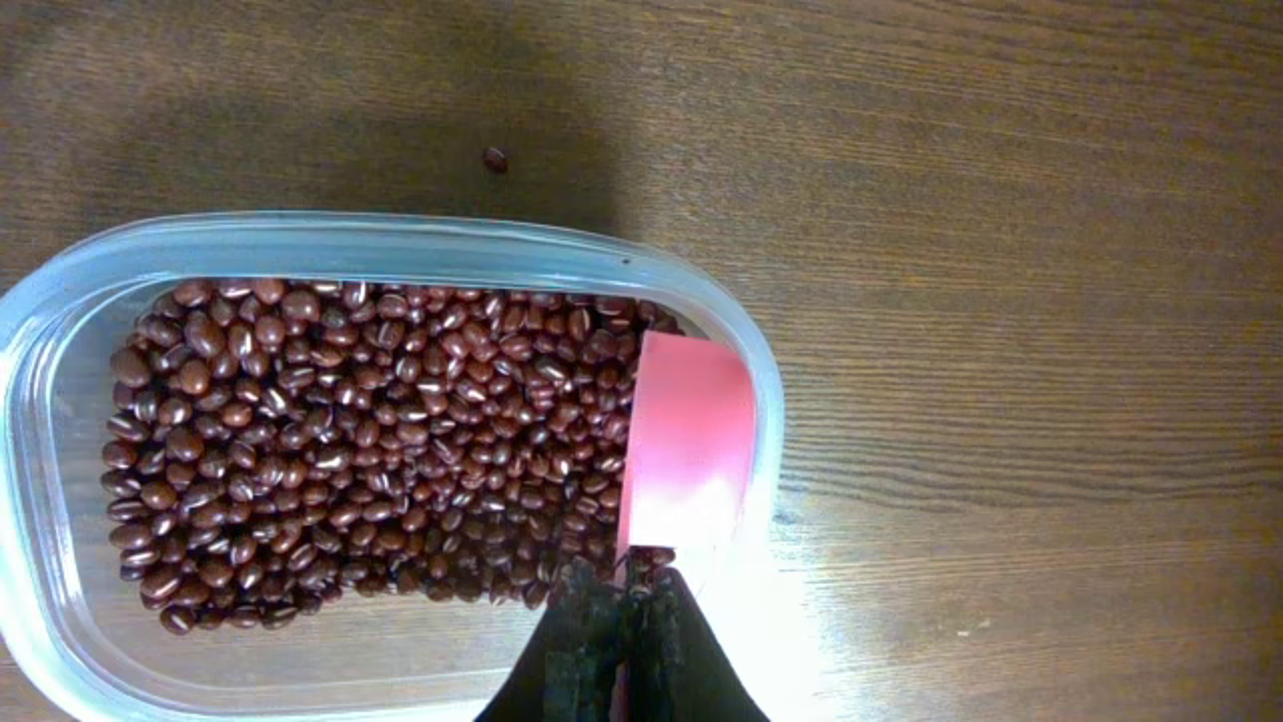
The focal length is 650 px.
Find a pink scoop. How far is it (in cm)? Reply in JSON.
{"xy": [688, 470], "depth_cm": 14.1}
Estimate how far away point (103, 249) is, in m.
0.111
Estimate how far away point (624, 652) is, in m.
0.070
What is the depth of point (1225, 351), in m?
0.280
